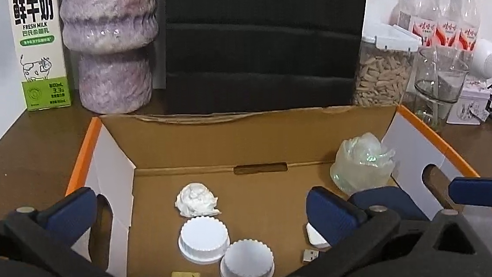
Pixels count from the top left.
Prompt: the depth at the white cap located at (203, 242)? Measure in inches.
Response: 9.5 inches

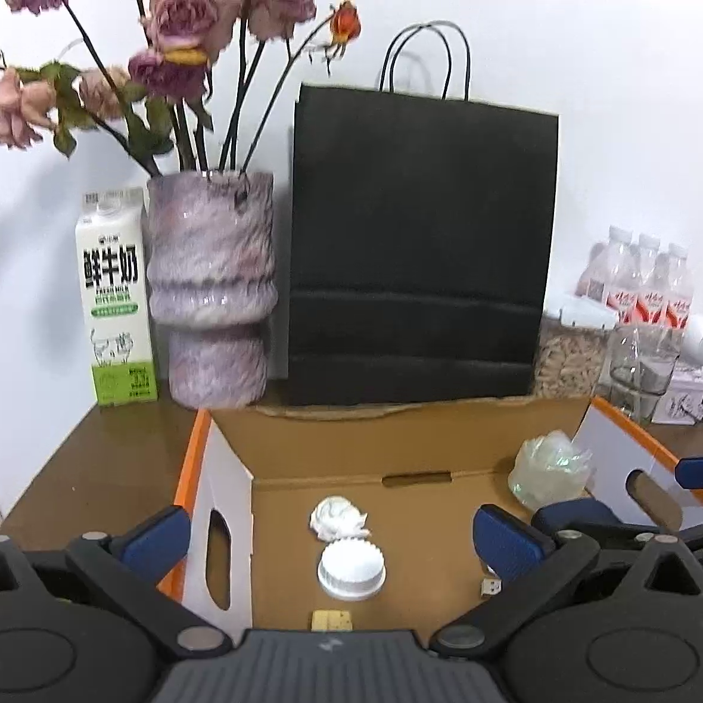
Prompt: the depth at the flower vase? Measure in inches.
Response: 14.9 inches

